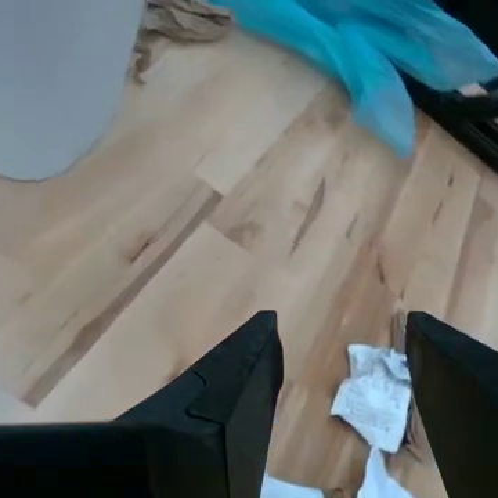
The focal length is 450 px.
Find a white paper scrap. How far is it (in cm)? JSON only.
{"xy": [374, 396], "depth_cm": 32.0}
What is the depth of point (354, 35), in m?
0.49
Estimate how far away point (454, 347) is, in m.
0.08
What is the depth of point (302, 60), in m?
0.51
